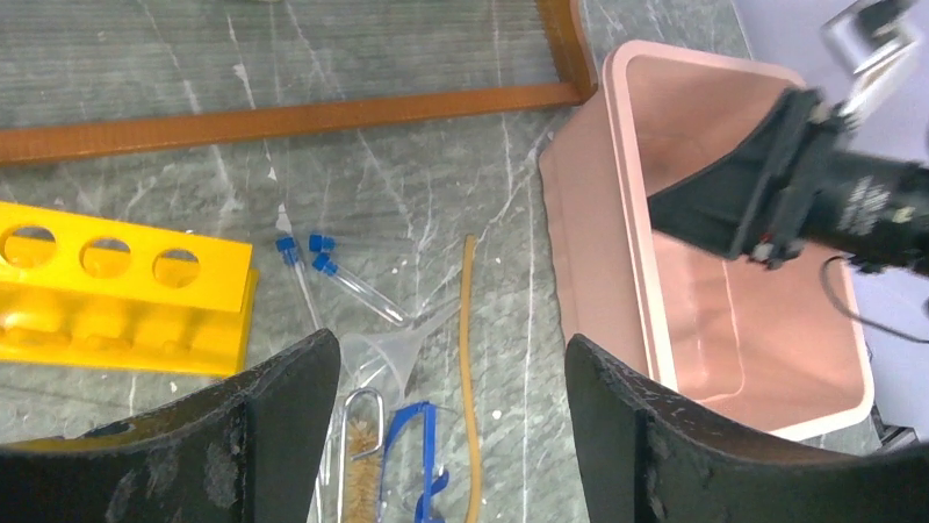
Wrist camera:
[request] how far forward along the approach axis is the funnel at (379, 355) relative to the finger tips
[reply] about 11.9 centimetres
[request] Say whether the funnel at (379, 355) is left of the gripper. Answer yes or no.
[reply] yes
